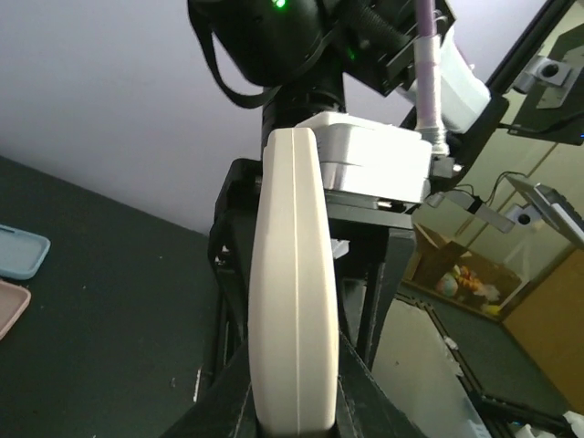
Give me the direct distance from point (158, 58) to point (99, 189). Answer in millimetres. A rough figure will do.
Answer: 266 mm
Give me the direct distance from point (190, 75) to point (288, 136). Answer in millimetres. A rough figure will do.
Answer: 593 mm
Give me the direct distance from point (210, 271) to point (55, 257). Answer in millimetres. A rough figure will do.
Answer: 235 mm
i need the depth for point (546, 245)
Answer in millimetres. A rough figure will do.
Answer: 3276 mm
Quick one: depth of point (210, 271), in millimetres? A rough figure will do.
Answer: 629 mm
From the camera's viewpoint, is point (288, 136) closer in than point (158, 58)? Yes or no?
Answer: yes
I want to know how far point (190, 75) is from the camera. Answer in millimetres. A rough figure will do.
Answer: 609 mm
